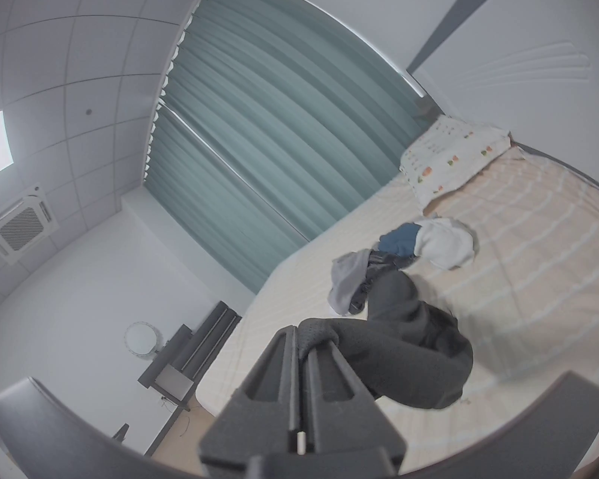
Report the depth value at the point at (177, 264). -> Close to 273.8 centimetres.
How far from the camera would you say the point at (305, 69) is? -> It's roughly 121.6 centimetres from the lens.
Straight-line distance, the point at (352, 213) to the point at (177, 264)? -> Around 274.1 centimetres, point to point.
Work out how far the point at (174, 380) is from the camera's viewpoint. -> I'd estimate 197.2 centimetres.
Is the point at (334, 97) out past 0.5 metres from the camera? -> yes
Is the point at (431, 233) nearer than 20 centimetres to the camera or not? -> no
